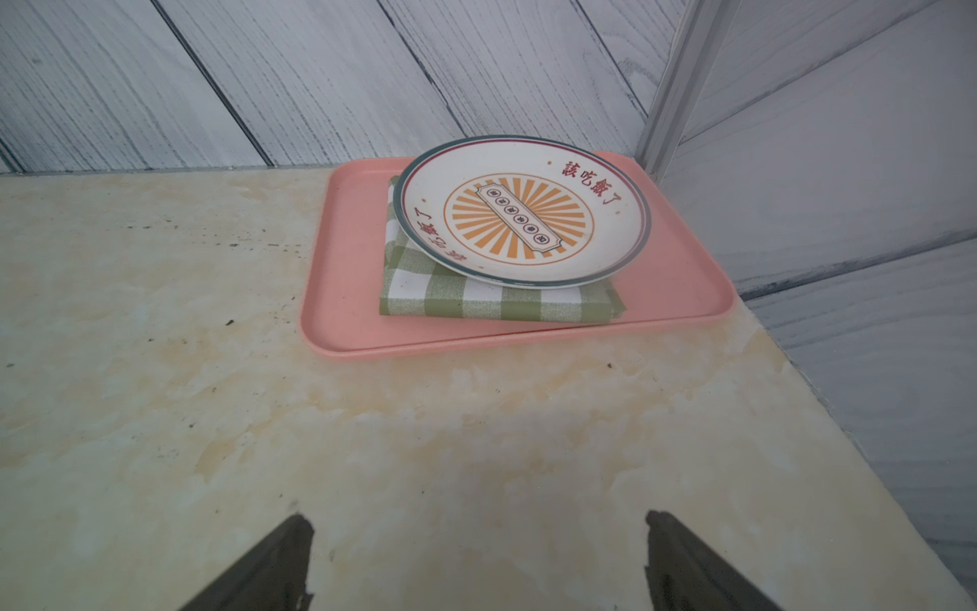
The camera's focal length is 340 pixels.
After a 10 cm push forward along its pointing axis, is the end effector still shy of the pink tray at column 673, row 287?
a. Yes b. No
a. Yes
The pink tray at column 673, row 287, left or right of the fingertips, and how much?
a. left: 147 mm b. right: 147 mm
b. right: 147 mm
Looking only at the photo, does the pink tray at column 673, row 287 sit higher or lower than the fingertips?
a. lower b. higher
b. higher
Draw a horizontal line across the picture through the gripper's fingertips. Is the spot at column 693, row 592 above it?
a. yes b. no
b. no
